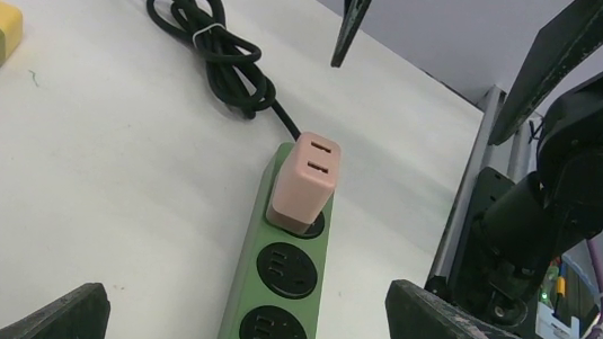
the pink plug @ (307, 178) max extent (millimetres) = 56
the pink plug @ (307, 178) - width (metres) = 0.032
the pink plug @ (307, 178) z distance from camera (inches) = 10.2
